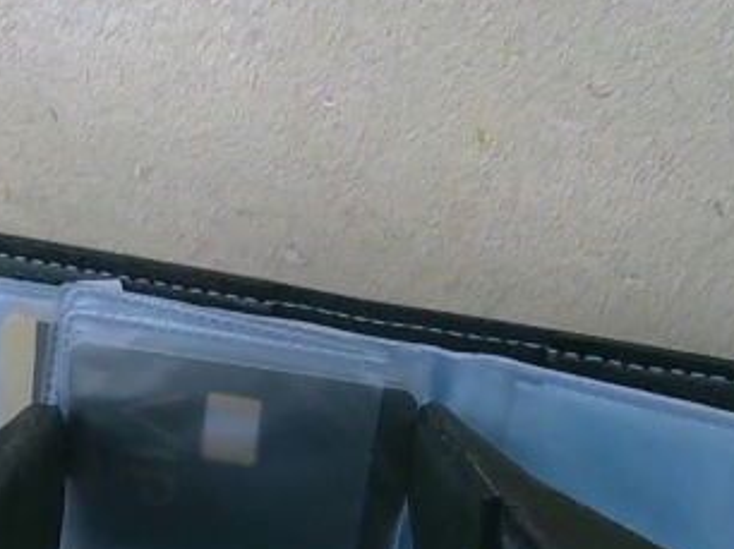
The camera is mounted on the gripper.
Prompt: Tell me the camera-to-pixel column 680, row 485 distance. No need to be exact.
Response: 147 millimetres.

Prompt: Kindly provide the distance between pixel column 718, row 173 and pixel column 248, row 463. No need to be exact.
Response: 81 millimetres.

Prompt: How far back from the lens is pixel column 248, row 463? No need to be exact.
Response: 146 millimetres.

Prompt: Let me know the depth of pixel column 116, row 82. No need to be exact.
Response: 145 millimetres.

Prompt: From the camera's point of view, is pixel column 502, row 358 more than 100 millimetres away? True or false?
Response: True.

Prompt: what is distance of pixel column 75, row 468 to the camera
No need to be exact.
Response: 146 millimetres.

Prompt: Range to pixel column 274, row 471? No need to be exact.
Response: 146 millimetres.

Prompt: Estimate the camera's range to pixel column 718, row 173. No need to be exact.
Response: 142 millimetres.

